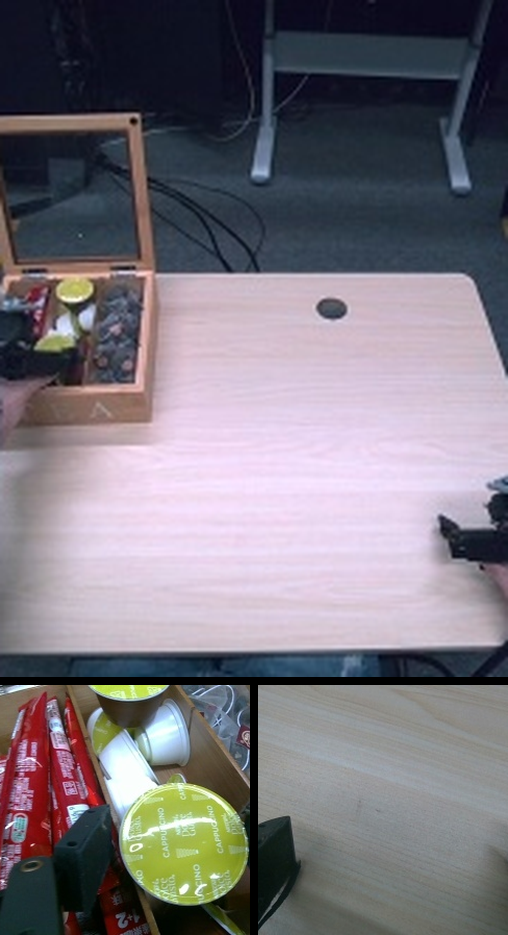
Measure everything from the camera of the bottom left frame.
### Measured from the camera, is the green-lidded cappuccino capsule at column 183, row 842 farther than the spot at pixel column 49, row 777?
No

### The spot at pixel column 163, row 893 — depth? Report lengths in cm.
8.1 cm

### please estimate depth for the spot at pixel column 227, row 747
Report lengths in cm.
13.5 cm

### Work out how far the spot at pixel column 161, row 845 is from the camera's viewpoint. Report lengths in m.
0.080 m

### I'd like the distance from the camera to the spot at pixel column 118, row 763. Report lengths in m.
0.160 m

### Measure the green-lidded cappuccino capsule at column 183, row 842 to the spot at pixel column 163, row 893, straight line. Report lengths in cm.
2.0 cm

